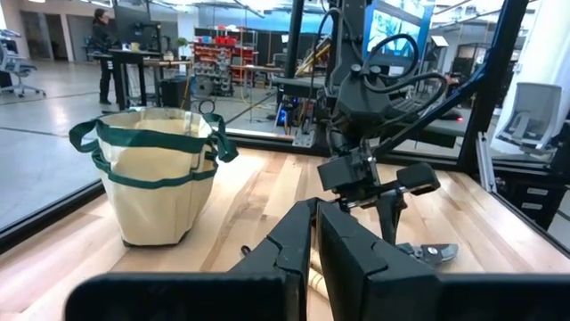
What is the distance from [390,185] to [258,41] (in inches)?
169.37

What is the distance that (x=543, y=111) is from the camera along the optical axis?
2.651m

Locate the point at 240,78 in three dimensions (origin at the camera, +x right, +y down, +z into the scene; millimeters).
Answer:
(-724, -1288, 4392)

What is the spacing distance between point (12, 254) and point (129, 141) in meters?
0.211

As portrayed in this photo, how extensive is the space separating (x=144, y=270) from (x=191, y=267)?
5.3cm

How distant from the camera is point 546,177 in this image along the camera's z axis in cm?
77.1

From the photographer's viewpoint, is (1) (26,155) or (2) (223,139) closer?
(2) (223,139)

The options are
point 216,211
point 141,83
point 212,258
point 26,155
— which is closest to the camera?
point 212,258

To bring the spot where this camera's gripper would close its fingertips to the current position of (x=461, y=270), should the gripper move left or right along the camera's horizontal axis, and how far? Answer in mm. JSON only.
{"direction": "right", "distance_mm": 223}

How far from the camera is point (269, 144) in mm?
783

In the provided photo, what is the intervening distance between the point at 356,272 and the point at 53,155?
3221mm

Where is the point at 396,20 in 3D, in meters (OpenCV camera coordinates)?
(0.430, -0.563, 1.125)

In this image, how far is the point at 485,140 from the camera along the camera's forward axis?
726mm

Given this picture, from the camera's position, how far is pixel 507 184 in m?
0.787

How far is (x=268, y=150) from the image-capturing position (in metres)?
0.784

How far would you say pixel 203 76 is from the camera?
4.292 metres

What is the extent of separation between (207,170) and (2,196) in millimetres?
2329

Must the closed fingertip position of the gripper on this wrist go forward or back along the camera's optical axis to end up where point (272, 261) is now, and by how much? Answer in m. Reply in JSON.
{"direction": "back", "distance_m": 0.046}

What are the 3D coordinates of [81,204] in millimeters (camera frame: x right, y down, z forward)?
(-322, 64, 446)

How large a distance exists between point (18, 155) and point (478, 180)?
3300 mm

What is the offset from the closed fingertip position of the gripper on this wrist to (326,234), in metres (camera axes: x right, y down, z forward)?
(0.002, 0.003, -0.020)

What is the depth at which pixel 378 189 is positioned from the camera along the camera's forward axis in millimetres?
362

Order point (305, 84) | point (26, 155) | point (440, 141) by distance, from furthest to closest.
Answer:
point (26, 155) → point (305, 84) → point (440, 141)

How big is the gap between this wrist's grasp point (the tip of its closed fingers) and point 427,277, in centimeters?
7.1

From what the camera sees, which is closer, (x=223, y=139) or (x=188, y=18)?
(x=223, y=139)

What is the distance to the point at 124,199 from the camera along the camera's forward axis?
334 mm

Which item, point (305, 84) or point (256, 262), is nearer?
point (256, 262)
